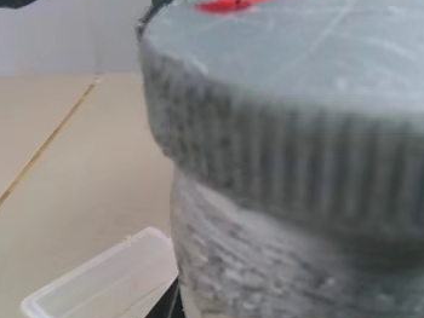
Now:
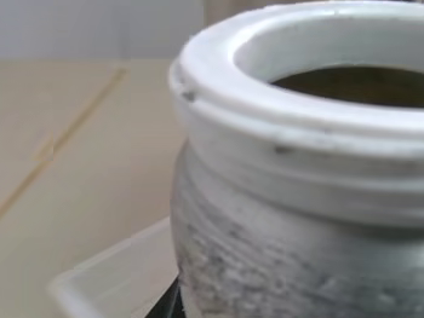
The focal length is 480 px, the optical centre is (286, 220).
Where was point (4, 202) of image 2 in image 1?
out of view
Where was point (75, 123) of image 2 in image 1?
[47, 141]
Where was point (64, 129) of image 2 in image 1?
[36, 147]
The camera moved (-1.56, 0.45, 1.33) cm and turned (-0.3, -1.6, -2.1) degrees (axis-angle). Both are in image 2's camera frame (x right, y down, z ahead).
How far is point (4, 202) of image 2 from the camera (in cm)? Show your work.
In image 1: out of view, so can't triangulate
Depth ≈ 36.2 cm
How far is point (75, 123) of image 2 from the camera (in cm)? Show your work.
In image 1: (47, 141)
Lens distortion: small
Corrected for the turn = (47, 141) rotated by (0.3, 1.6, 2.1) degrees = (66, 131)
Parallax in x = 66 - 75 = -9 px, too small to triangulate
Depth ≈ 46.5 cm
